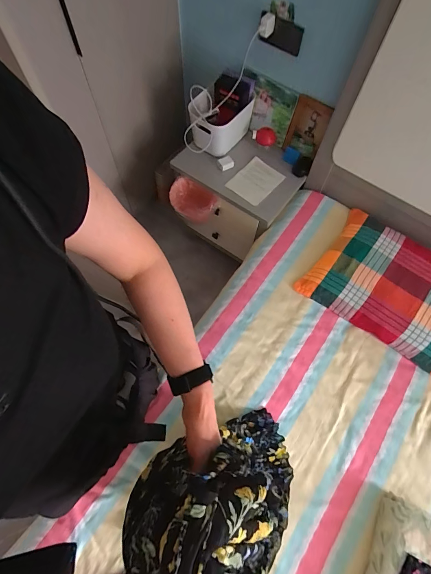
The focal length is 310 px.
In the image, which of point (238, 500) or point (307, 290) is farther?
point (307, 290)

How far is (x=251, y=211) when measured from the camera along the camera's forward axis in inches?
44.87

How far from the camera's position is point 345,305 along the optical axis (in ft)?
3.252

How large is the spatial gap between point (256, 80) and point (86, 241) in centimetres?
108.6

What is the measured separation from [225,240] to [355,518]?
1.066 meters

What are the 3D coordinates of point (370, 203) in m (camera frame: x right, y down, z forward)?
(0.561, -0.298, 1.094)

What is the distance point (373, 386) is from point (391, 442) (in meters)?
0.162

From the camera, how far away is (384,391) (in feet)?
2.967

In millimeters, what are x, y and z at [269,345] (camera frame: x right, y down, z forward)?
(175, 187, 964)

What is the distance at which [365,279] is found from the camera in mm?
983

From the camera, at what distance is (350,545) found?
2.391 ft

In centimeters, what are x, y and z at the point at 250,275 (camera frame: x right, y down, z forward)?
(12.4, -3.7, 105.9)

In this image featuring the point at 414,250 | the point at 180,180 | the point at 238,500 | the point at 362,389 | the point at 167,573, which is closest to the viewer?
the point at 167,573

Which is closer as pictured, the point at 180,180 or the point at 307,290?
the point at 307,290

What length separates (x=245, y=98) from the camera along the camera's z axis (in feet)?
3.579

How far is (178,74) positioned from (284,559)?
5.254 ft

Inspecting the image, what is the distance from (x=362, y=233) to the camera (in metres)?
1.059

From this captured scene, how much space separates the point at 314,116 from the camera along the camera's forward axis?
107.4 centimetres

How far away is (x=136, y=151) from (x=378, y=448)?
1.509m

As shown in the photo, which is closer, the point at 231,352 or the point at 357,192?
the point at 231,352

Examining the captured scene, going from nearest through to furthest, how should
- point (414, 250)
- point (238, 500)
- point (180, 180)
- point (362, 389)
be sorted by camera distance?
point (238, 500), point (362, 389), point (414, 250), point (180, 180)

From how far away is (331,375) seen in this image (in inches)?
36.65

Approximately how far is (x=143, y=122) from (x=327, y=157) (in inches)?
31.06
